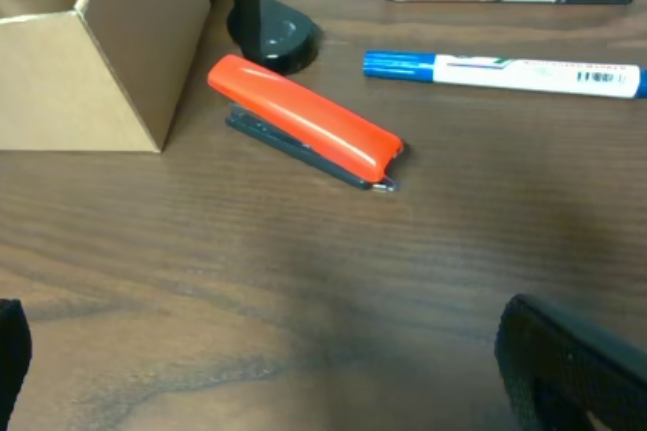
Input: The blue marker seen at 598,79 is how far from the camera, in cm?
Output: about 23.8 centimetres
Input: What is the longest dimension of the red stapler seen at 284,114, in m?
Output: about 0.100 metres
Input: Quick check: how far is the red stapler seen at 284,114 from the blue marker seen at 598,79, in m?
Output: about 0.152 metres
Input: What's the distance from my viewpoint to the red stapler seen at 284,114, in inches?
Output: about 9.4 inches
